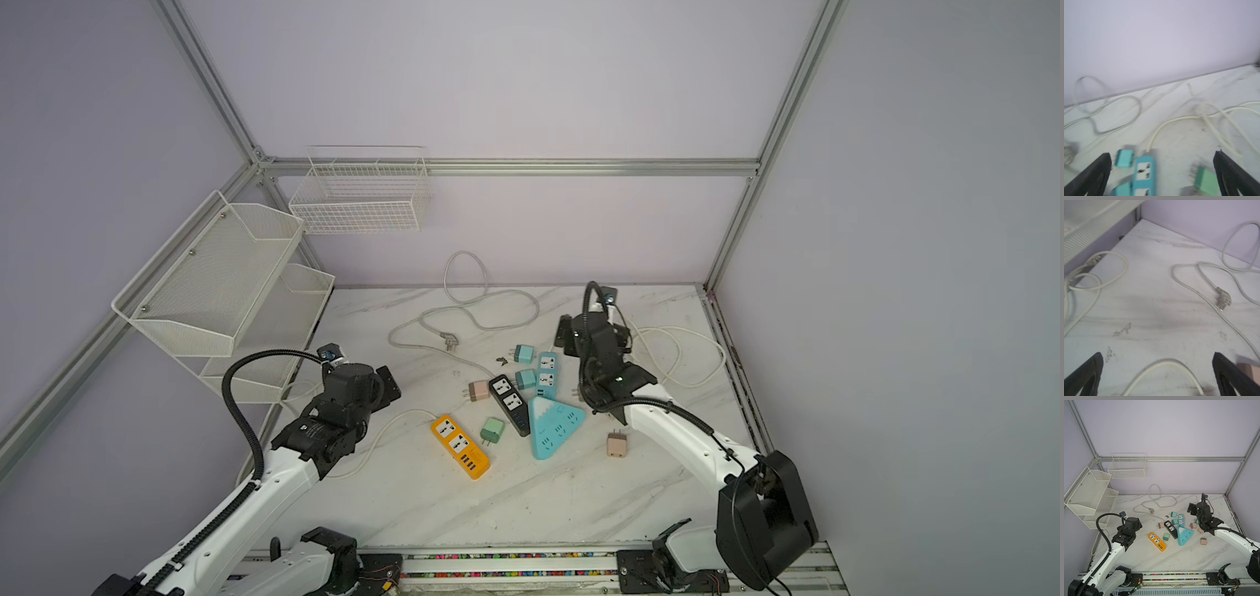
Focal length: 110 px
The TCP reaches the green plug at (1204, 179) after a tool-frame translation of 4 inches right, 7 inches down and 3 inches forward.
Expressed in the hand's own frame, the displacement to the teal plug at (1124, 158) is 4 inches left, 8 inches down and 5 inches forward.
The straight-line distance between the gripper tips and the long blue strip at (1143, 171) is 9 inches.
